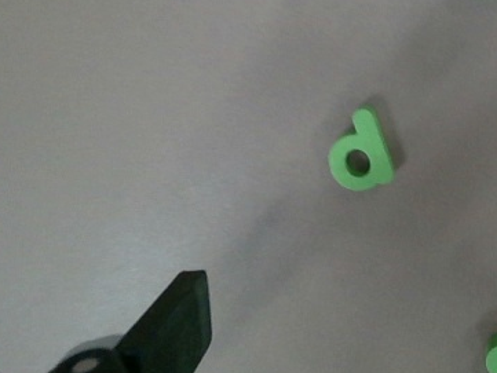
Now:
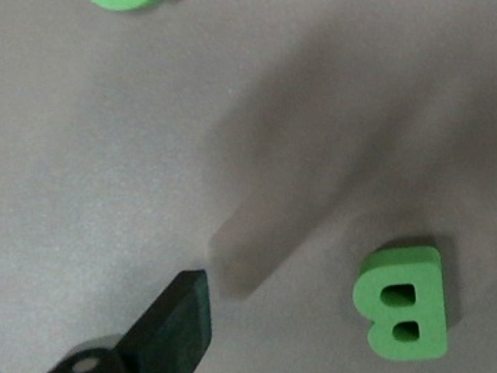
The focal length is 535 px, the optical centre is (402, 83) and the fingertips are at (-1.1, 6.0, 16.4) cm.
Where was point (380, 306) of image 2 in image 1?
out of view
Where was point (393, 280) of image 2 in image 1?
out of view
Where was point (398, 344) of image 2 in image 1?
out of view
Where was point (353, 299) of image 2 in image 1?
[485, 365]
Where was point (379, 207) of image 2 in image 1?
out of view
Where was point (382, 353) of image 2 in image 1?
out of view
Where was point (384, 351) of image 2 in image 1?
out of view
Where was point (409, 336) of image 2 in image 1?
out of view
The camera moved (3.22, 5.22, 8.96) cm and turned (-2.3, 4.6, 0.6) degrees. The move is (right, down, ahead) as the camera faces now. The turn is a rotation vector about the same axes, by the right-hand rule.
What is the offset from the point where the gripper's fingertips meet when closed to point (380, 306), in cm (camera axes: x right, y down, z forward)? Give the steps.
Same point in image 1: out of view, so can't triangulate
Estimated depth ≈ 14.7 cm
Right of the camera = (x - centre x) * depth / focal length = (380 - 402) * 14.7 / 535 = -0.6 cm
Down from the camera = (y - centre y) * depth / focal length = (306 - 83) * 14.7 / 535 = 6.1 cm
Offset = (right, down, depth) - fingertips = (-0.6, 6.1, 14.7) - (-1.1, 6.0, 16.4) = (0.5, 0.1, -1.7) cm
Would the fingertips close on that exact spot? yes
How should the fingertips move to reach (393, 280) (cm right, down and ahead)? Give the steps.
Same point in image 1: out of view, so can't triangulate
Estimated depth ≈ 14.5 cm
Right of the camera = (x - centre x) * depth / focal length = (393 - 402) * 14.5 / 535 = -0.2 cm
Down from the camera = (y - centre y) * depth / focal length = (280 - 83) * 14.5 / 535 = 5.3 cm
Offset = (right, down, depth) - fingertips = (-0.2, 5.3, 14.5) - (-1.1, 6.0, 16.4) = (0.9, -0.7, -1.9) cm
Would the fingertips close on that exact spot? yes
